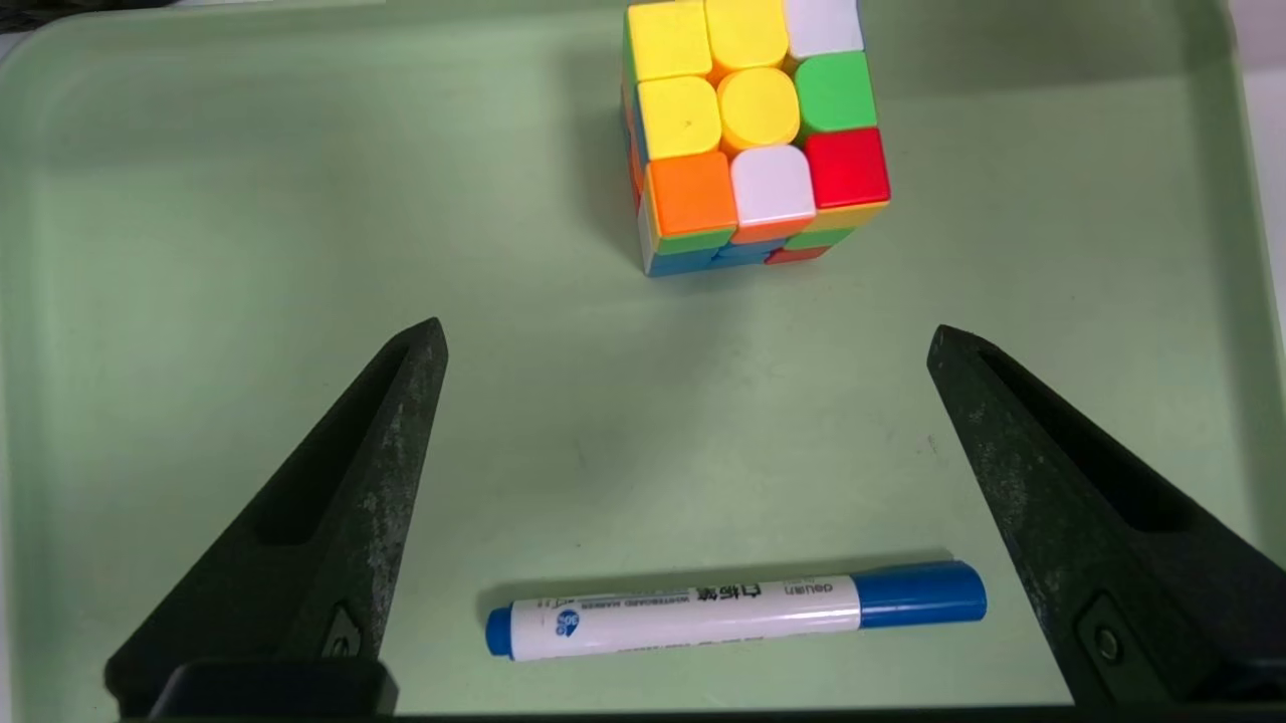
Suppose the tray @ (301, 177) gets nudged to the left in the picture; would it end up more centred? no
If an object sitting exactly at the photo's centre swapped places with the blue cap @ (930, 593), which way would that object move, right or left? right
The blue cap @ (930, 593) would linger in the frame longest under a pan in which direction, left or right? right
